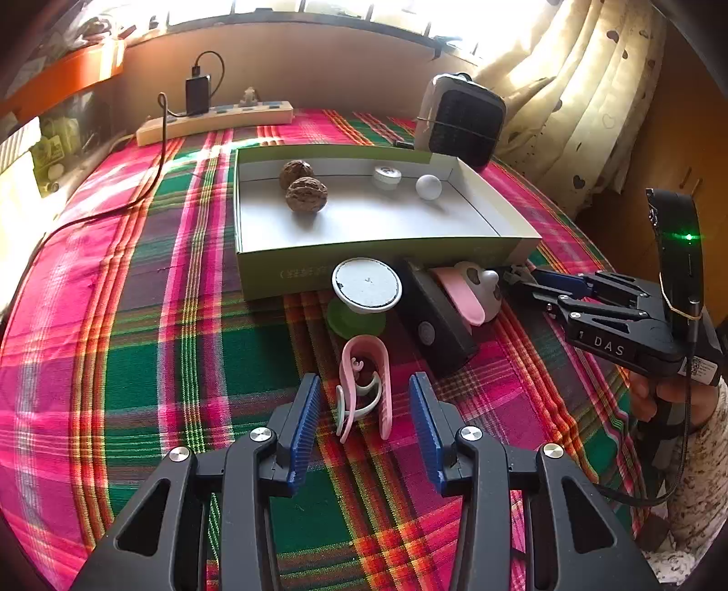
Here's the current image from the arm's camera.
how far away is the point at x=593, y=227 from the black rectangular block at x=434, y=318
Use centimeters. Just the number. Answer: 107.2
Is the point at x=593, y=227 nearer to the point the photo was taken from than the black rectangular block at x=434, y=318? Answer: No.
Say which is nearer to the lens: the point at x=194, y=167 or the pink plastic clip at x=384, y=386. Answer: pink plastic clip at x=384, y=386
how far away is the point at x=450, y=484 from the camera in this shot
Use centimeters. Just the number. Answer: 6.3
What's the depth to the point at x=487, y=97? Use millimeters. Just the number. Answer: 258
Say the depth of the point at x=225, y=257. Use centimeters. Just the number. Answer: 16.6
